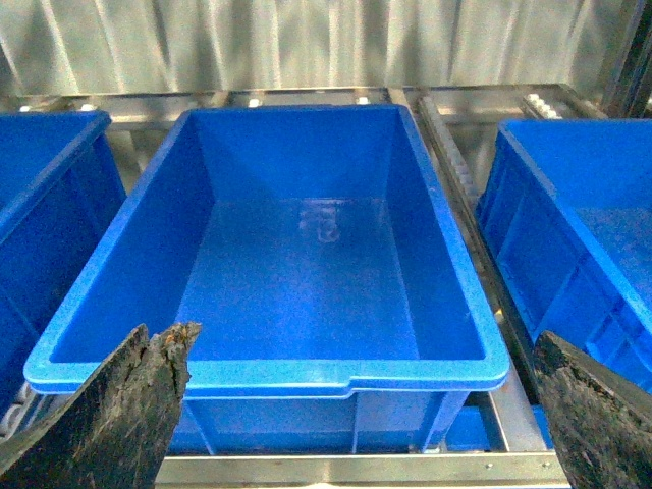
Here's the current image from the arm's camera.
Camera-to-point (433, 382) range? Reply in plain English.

Maybe 11.0 in.

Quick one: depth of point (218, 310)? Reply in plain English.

Close to 21.8 in.

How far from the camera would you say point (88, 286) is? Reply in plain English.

Its depth is about 13.8 in.

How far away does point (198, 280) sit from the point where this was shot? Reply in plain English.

23.6 in, roughly.

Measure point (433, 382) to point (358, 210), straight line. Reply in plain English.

About 19.5 in apart.

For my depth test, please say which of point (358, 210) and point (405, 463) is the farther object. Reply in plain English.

Point (358, 210) is deeper.

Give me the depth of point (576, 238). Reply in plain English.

15.9 in from the camera.

